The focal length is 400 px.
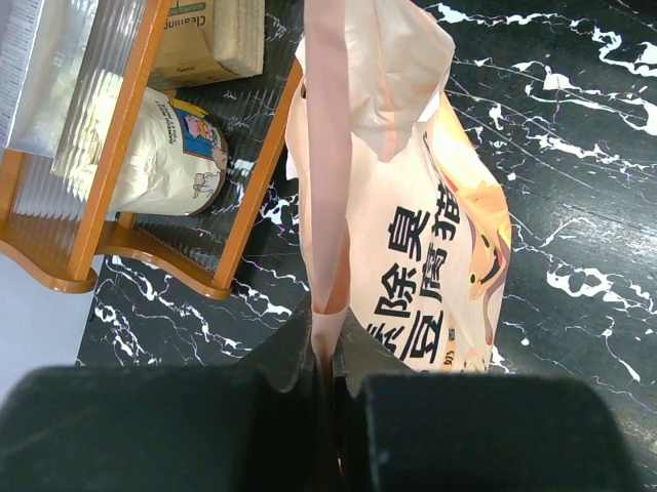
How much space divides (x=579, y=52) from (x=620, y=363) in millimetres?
242

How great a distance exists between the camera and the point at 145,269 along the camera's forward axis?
1.677 feet

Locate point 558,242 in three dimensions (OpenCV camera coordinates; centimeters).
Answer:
(18.2, -0.6, 31.6)

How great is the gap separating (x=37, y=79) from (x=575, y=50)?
1.381 feet

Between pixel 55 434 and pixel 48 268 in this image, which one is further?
pixel 48 268

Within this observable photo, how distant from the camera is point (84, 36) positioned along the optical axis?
0.32 m

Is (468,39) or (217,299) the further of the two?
(217,299)

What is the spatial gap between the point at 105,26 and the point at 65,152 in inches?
4.34

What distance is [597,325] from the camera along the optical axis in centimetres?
30.5

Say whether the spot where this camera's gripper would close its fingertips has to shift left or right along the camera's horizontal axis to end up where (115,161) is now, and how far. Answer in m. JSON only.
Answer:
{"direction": "left", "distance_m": 0.163}

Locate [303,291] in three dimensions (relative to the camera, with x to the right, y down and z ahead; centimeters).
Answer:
(-2.7, 4.3, 41.4)

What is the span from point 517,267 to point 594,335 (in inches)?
2.98

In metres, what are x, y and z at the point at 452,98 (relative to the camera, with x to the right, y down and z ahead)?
(0.108, -0.133, 0.351)

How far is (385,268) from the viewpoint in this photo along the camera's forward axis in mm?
156

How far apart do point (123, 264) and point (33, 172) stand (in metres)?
0.19

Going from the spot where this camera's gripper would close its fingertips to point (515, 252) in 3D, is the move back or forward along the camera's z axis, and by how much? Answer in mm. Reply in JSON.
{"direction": "forward", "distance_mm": 180}

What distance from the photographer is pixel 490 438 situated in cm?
3.1

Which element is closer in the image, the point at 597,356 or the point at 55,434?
the point at 55,434

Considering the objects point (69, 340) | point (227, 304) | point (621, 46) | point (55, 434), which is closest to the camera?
point (55, 434)

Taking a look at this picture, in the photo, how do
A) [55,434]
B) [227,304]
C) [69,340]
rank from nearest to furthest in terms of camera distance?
[55,434], [227,304], [69,340]

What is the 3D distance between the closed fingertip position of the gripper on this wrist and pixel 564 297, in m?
0.25

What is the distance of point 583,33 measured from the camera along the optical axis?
12.16 inches

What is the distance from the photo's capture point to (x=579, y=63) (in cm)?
31.0

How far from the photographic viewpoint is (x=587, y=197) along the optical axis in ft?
1.01

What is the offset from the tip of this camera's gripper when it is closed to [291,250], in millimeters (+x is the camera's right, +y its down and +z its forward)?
(-39, -18, 271)

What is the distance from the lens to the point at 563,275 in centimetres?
31.5

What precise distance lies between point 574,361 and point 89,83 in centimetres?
45.6
